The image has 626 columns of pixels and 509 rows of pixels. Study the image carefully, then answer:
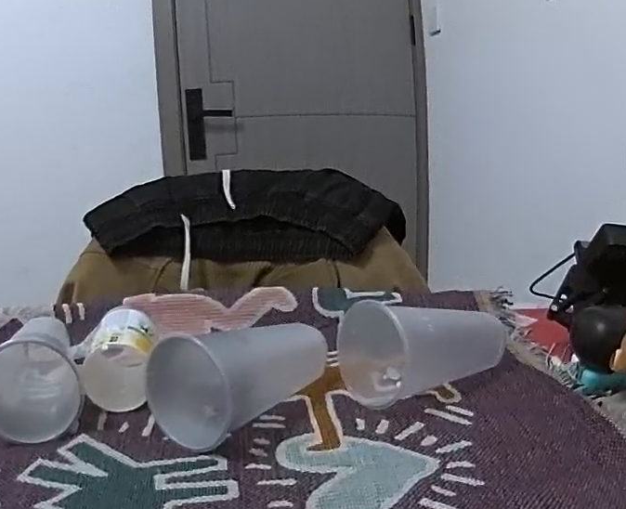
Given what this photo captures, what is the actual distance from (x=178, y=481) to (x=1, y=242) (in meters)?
1.702

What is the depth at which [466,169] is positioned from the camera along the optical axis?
164.6 cm

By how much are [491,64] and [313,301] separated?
106.1cm

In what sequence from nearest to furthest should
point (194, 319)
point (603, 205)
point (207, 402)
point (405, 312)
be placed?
point (207, 402) → point (405, 312) → point (194, 319) → point (603, 205)

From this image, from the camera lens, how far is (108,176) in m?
1.772

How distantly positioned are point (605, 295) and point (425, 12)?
149.4 centimetres

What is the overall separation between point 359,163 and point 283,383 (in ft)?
5.073

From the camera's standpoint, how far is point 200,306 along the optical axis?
63.8 centimetres

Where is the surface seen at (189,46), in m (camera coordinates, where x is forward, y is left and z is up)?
(1.739, 0.374, 0.683)

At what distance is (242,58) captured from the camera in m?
1.775

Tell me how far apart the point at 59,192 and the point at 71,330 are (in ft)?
4.293

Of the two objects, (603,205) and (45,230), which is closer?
(603,205)

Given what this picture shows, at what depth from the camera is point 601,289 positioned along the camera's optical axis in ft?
1.893

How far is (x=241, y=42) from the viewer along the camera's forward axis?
1.765m

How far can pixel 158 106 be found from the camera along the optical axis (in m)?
1.761

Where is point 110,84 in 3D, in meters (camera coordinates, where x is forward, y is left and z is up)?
(1.719, 0.628, 0.570)

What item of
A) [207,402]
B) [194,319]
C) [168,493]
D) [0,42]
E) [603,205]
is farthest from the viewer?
[0,42]

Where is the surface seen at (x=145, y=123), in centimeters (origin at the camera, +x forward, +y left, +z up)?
(176.3, 52.2, 43.5)

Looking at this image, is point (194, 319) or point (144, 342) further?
point (194, 319)

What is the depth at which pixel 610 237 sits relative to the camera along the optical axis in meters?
0.524

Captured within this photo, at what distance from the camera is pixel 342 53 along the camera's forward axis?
6.005 feet

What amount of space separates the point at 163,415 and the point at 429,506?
20.4 cm

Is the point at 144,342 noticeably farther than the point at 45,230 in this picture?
No
